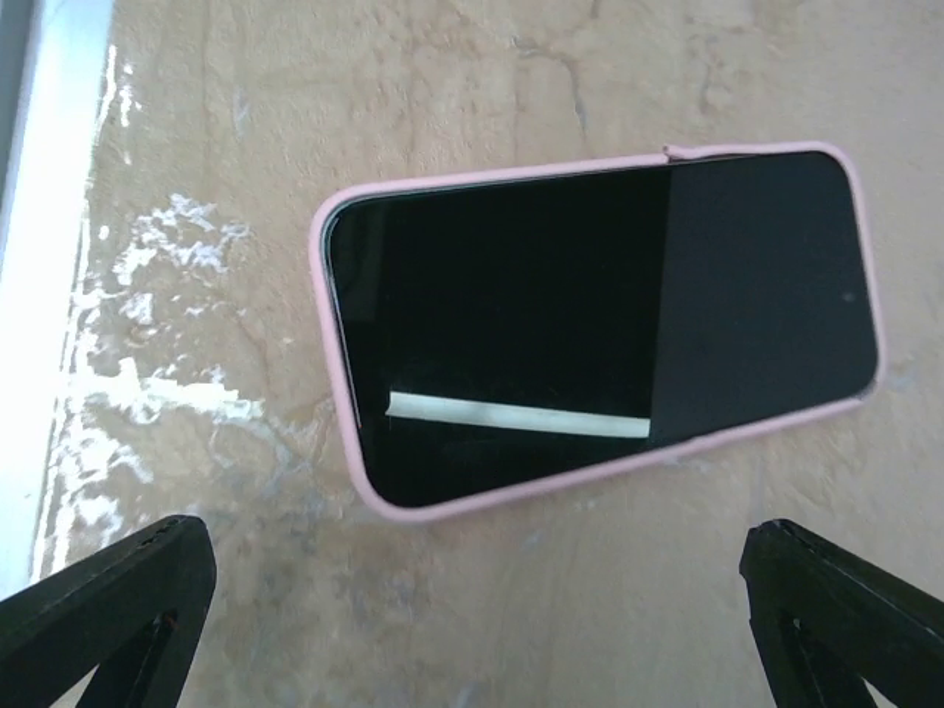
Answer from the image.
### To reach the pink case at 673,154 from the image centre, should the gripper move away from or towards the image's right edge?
towards

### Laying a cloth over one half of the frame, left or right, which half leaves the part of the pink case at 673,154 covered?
right

